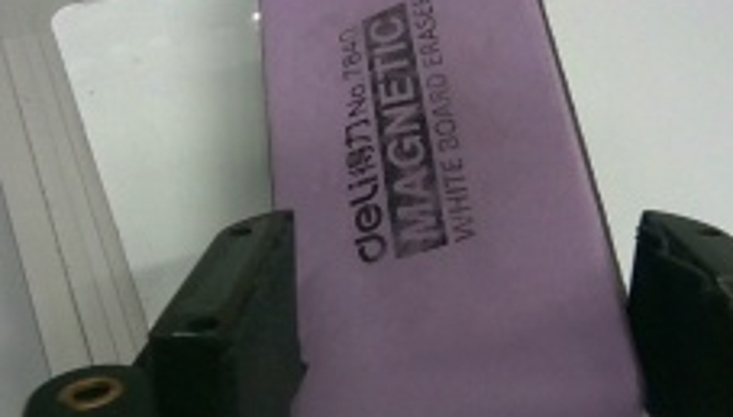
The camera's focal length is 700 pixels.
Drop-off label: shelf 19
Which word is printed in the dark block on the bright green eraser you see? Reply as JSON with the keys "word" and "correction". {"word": "MAGNETIC", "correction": "The eraser is purple, not bright green."}
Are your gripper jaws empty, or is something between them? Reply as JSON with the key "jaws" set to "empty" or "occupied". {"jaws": "occupied"}
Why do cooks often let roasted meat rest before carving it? Resting lets the juices settle, so less runs out when the meat is cut.
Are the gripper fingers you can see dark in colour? Yes, both of the gripper fingers are dark.
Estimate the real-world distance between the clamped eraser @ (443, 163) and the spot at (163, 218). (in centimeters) around 6.2 cm
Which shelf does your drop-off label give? Shelf 19.
